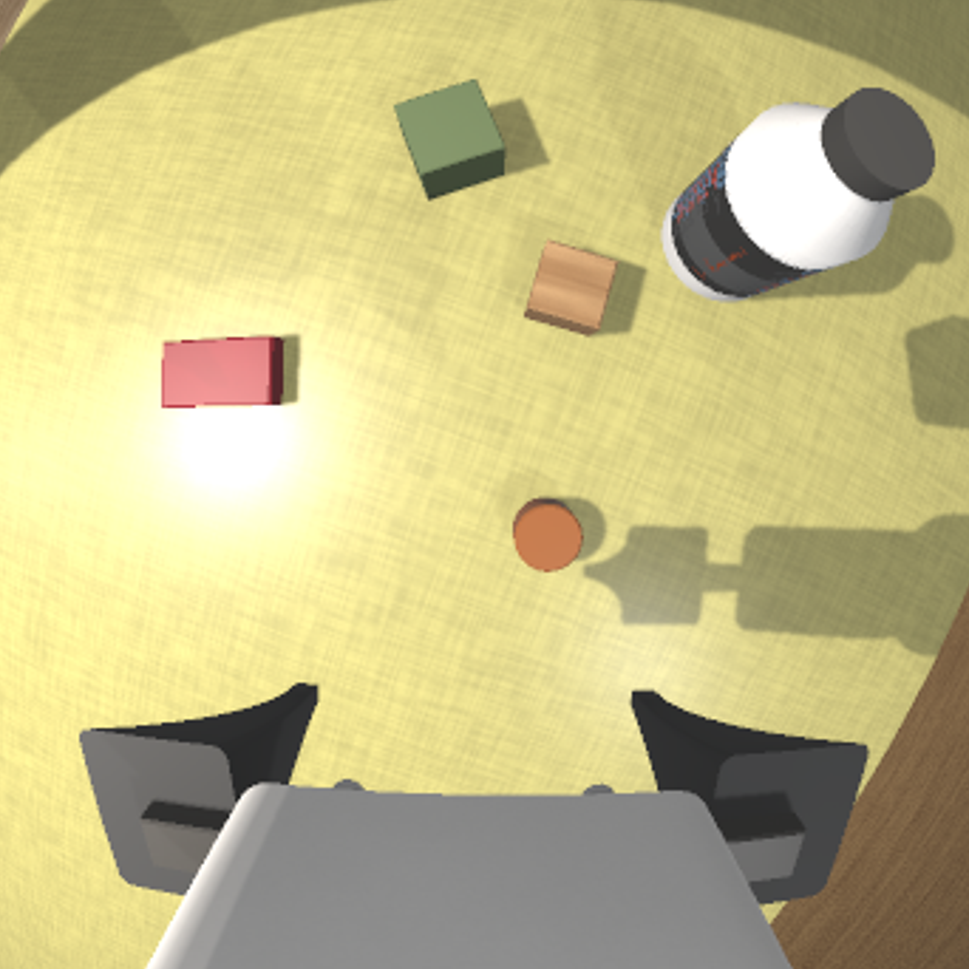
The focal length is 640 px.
The gripper, to aim squarely at the bottle seen at (797,194), must move in the image up.
The distance from the fingertips to the block seen at (570,287) is 0.16 meters.
The bottle seen at (797,194) sits 0.15 meters from the camera.
To line up on the cylinder seen at (548,534), the camera view shows the gripper should go up.
